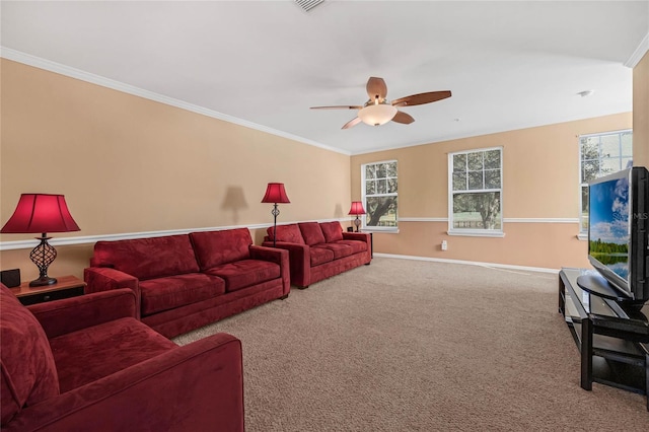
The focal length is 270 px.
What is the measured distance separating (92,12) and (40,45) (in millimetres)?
794

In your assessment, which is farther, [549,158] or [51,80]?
[549,158]

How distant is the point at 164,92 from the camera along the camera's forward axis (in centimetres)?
313

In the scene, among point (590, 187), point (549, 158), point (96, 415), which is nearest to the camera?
point (96, 415)

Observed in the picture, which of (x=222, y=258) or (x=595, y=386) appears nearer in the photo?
(x=595, y=386)

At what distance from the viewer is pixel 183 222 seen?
345 centimetres

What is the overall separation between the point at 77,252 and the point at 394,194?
5264 mm

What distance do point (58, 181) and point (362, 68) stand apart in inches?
120

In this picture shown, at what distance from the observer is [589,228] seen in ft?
8.30

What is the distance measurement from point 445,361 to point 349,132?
384 cm

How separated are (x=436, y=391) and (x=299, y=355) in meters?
0.97

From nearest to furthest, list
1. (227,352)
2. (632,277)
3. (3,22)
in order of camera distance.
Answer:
(227,352)
(632,277)
(3,22)

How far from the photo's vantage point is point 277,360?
2.02 metres

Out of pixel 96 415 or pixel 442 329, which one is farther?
pixel 442 329

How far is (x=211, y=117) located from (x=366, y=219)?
4065 millimetres

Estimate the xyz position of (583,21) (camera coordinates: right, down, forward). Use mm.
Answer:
(1950, -1462, 2051)

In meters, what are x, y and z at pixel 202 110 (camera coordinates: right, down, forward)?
(-1.61, -1.40, 3.60)

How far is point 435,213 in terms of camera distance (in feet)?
17.8

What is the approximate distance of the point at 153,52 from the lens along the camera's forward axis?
2332 millimetres

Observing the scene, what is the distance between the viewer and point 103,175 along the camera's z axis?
9.20 ft

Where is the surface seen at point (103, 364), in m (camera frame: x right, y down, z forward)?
(-0.97, 0.65, 1.19)

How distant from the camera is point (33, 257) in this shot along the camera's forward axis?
7.57 feet

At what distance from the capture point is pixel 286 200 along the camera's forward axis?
392 cm
